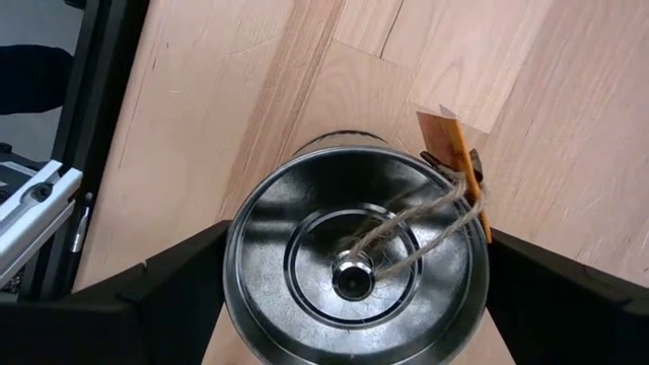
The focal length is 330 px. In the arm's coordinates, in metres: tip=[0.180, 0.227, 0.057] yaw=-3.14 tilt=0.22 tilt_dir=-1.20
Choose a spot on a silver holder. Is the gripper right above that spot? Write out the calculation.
Silver holder: at (354, 248)
Going straight down, the gripper lands at: (355, 238)
Offset right in the picture ~ -0.001 m
Offset up in the picture ~ 0.005 m, after correcting for the viewing angle (in raw pixels, the point is below the landing spot)
Picture right, in the arm's axes = (cos(yaw), sin(yaw)) = (cos(-3.14), sin(-3.14)) = (-1.000, -0.002)
Picture up, in the arm's axes = (-sin(yaw), cos(yaw)) = (0.002, -1.000)
Move = offset right * picture right + offset up * picture up = -0.001 * (-1.000, -0.002) + 0.005 * (0.002, -1.000) = (0.001, -0.005) m
Target = tip + move = (0.180, 0.227) + (0.001, -0.005) = (0.181, 0.222) m
Distance to move = sqrt(0.001**2 + (-0.005)**2) = 0.005 m
Lined up (within 0.02 m)? 0.005 < 0.02, so yes
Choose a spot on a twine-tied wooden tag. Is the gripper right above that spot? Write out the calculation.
Twine-tied wooden tag: at (453, 161)
Going straight down, the gripper lands at: (355, 238)
Offset right in the picture ~ 0.030 m
Offset up in the picture ~ 0.026 m
Picture right, in the arm's axes = (cos(yaw), sin(yaw)) = (cos(-3.14), sin(-3.14)) = (-1.000, -0.002)
Picture up, in the arm's axes = (-sin(yaw), cos(yaw)) = (0.002, -1.000)
Move = offset right * picture right + offset up * picture up = 0.030 * (-1.000, -0.002) + 0.026 * (0.002, -1.000) = (-0.030, -0.026) m
Target = tip + move = (0.180, 0.227) + (-0.030, -0.026) = (0.150, 0.201) m
Distance to move = sqrt((-0.030)**2 + (-0.026)**2) = 0.040 m
Lined up (within 0.02 m)? 0.040 >= 0.02, so no
